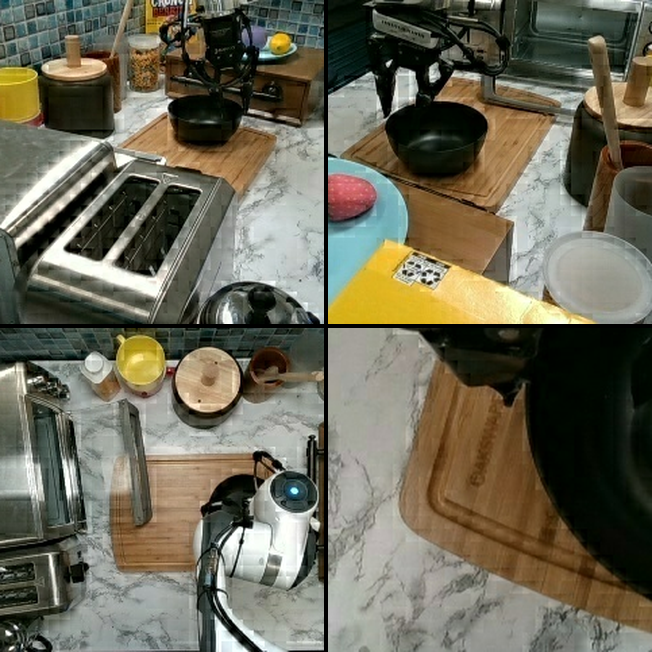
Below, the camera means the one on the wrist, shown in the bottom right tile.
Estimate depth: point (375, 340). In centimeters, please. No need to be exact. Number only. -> 31
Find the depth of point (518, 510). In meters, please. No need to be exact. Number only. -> 0.25
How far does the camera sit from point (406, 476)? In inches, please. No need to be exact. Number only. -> 10
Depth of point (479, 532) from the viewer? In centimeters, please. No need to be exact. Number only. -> 25
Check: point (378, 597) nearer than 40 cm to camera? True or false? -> true
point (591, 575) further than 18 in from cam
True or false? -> false
